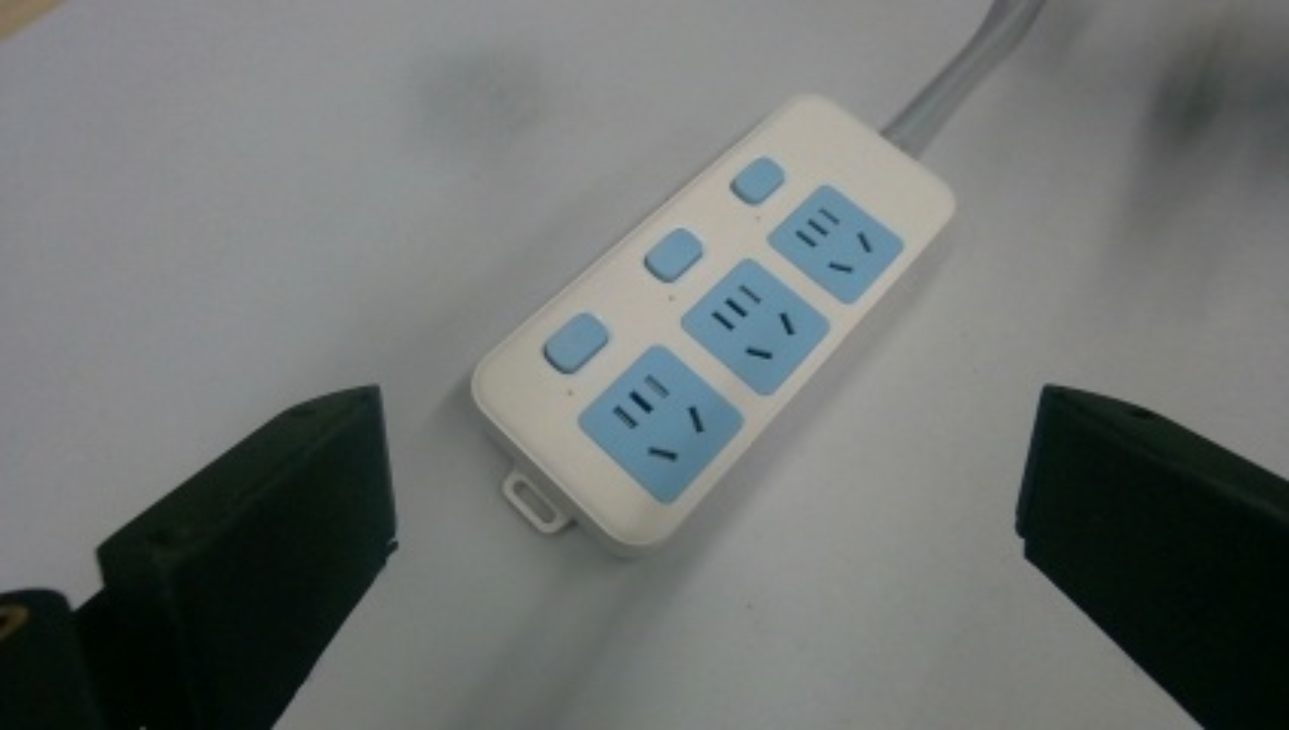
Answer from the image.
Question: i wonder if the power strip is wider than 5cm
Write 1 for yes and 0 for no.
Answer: 1

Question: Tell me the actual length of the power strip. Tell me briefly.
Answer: 17.4cm or so.

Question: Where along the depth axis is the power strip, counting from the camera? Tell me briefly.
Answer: Approximately 19.7cm.

